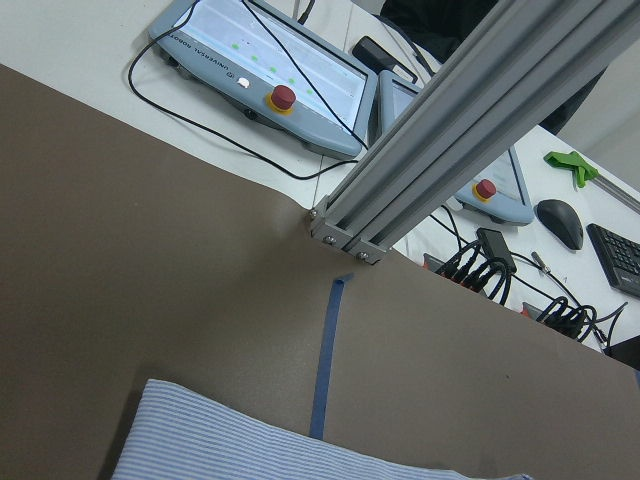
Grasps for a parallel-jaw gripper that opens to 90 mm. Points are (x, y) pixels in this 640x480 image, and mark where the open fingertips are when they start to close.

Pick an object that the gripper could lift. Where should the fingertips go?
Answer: [[263, 90], [297, 112]]

